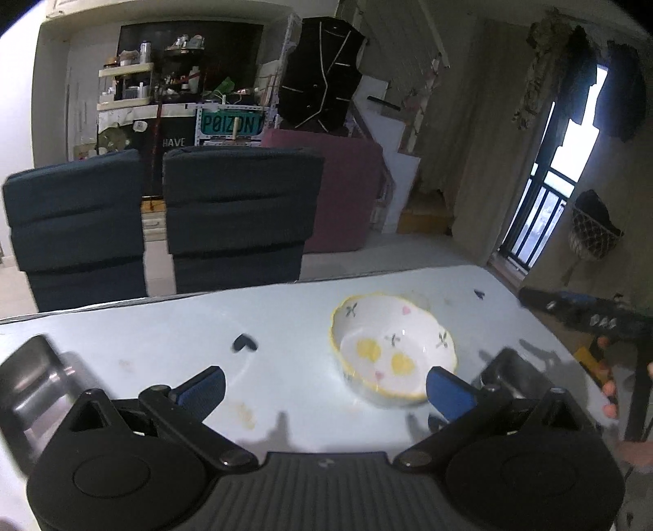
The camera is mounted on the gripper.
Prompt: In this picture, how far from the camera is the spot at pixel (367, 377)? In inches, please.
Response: It's 12.3 in away.

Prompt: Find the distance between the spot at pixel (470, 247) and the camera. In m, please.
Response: About 2.566 m.

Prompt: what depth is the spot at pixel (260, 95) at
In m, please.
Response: Around 1.484 m.

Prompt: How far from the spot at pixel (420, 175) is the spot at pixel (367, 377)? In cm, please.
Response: About 273.6 cm.

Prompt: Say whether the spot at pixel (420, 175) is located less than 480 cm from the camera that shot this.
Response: yes

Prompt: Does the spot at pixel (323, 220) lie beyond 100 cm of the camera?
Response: yes

